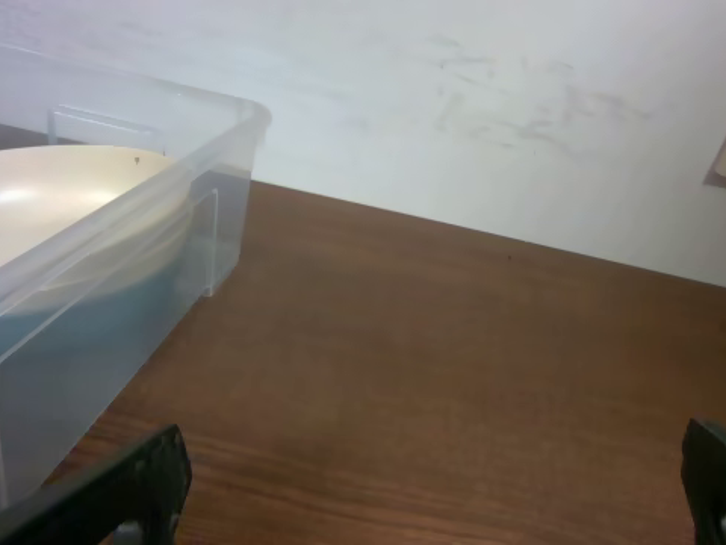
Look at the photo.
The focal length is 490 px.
How far are the pincers' tips from the container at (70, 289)? Reply in plain English.

The fingertips are 0.196 metres from the container.

